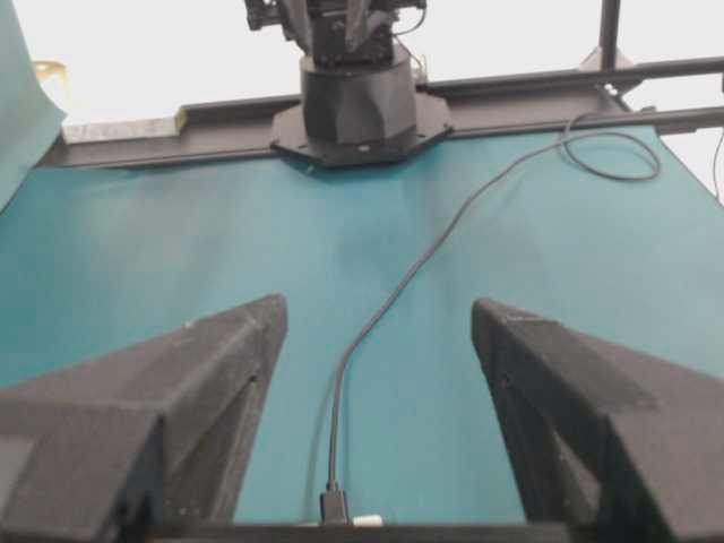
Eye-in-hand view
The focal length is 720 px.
<question>Which of these two is further from the camera: the spot at (197, 154), the spot at (362, 353)?</question>
<answer>the spot at (197, 154)</answer>
<question>Which of these two is further from the camera: the spot at (356, 369), the spot at (28, 105)?</question>
<answer>the spot at (28, 105)</answer>
<question>Which of these two is further from the camera: the spot at (146, 285), the spot at (291, 98)?</question>
<answer>the spot at (291, 98)</answer>
<question>How far into the scene is the spot at (249, 263), counting from the camera?</question>
<answer>60.0cm</answer>
